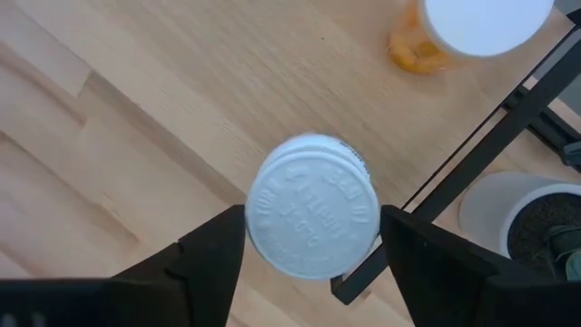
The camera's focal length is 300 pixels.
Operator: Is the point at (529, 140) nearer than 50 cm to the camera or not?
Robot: yes
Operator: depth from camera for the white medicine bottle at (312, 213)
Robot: Approximately 10.0 cm.
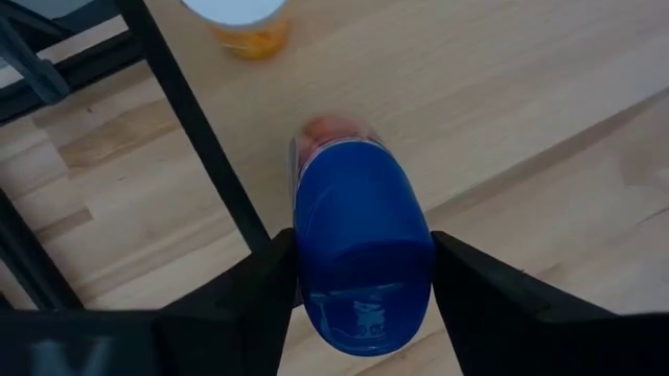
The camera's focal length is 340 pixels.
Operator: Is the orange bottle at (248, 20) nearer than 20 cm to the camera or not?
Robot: yes
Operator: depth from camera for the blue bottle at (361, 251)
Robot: Approximately 8.8 cm.
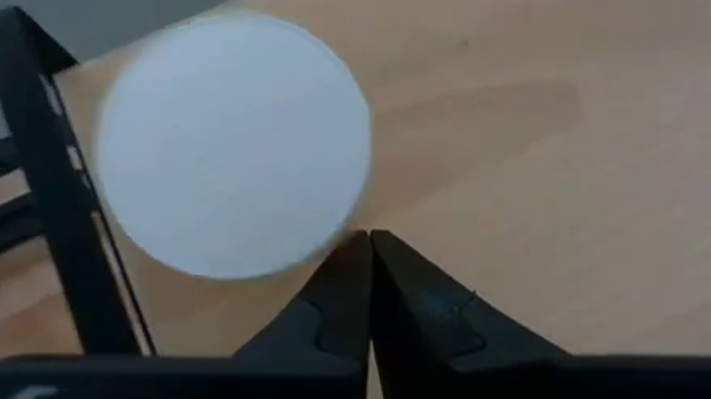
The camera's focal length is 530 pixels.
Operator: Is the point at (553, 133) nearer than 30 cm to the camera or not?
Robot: yes
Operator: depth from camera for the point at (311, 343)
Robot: Approximately 6.3 cm.
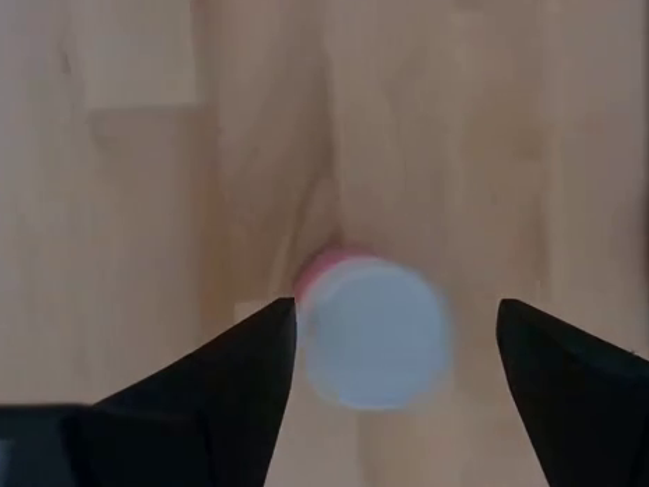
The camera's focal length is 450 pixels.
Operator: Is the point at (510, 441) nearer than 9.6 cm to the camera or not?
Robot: no
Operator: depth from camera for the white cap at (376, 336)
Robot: Approximately 11.3 cm.
